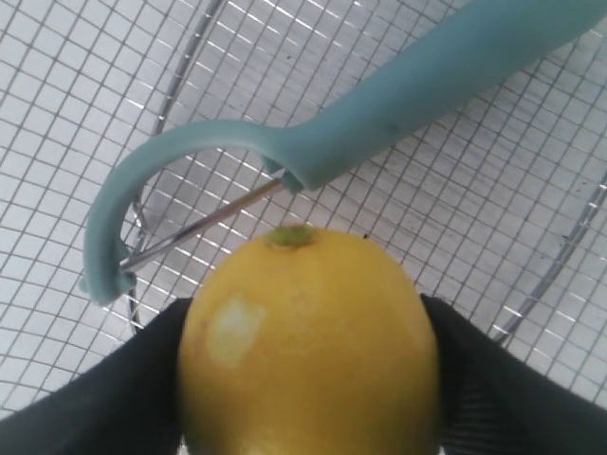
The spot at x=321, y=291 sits 92 mm from the camera.
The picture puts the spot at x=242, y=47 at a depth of 149 mm.
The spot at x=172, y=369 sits 95 mm from the camera.
